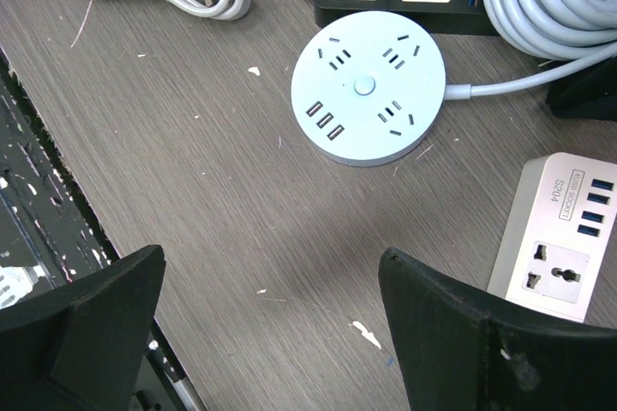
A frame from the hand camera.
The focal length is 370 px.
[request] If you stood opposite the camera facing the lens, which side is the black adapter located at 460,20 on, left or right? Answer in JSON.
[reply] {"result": "left"}
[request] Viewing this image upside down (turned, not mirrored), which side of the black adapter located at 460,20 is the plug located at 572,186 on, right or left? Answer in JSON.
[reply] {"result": "left"}
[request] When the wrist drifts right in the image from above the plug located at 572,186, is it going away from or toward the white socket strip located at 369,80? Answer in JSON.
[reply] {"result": "away from"}
